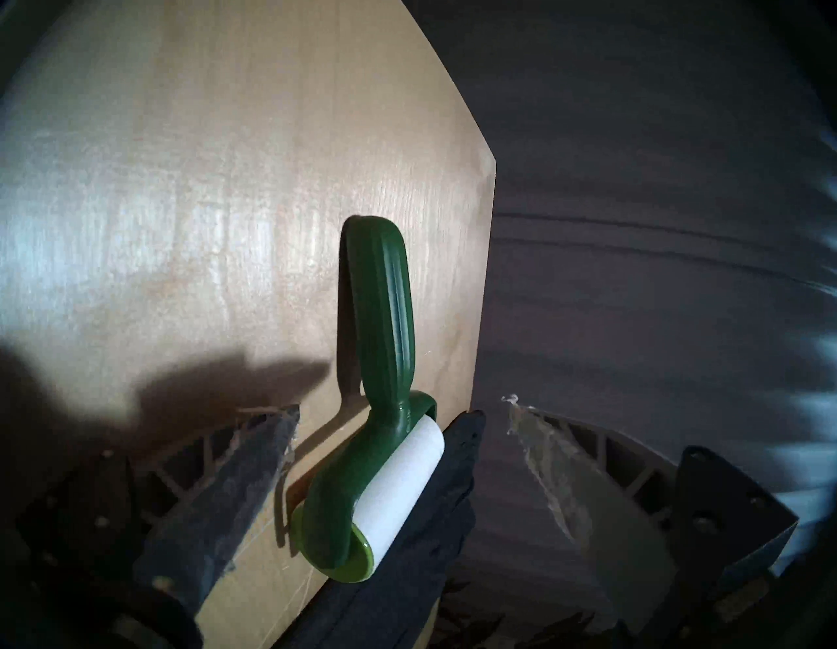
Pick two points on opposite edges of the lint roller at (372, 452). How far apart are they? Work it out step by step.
Actual size ≈ 14.8 cm
Edge pixels: (349, 581), (407, 264)
Size in the image = √((407 − 349)² + (581 − 264)²) = 322 px
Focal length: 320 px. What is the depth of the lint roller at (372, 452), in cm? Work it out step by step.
Depth = focal length × actual size ÷ size in the image = 320 × 14.8 ÷ 322 = 14.7 cm
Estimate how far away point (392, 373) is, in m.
0.15
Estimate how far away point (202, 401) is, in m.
0.09
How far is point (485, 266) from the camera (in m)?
0.51
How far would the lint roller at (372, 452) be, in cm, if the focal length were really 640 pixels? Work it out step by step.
Depth = focal length × actual size ÷ size in the image = 640 × 14.8 ÷ 322 = 29.4 cm
